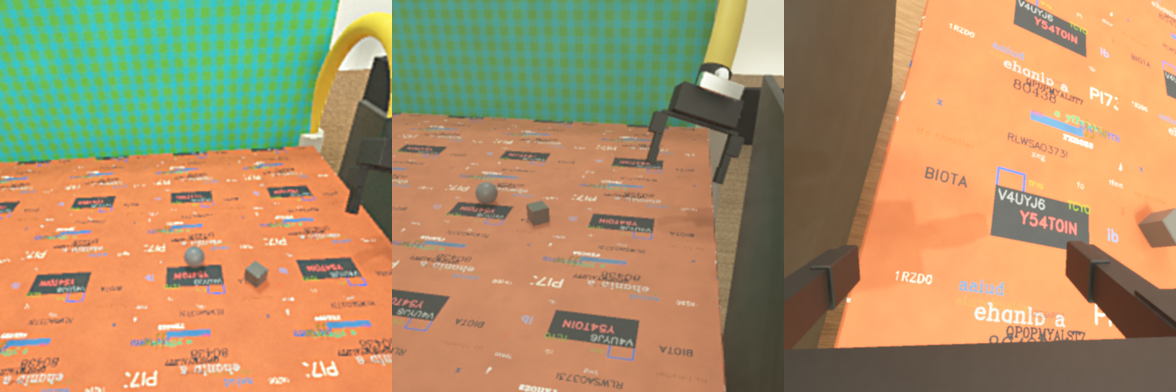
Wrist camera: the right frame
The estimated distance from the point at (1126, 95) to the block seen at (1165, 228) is 18 cm.
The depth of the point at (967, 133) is 24 cm.
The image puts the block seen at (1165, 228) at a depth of 26 cm.
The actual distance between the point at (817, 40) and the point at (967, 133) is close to 23 cm.
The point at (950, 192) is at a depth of 21 cm.
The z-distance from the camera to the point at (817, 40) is 30 cm.
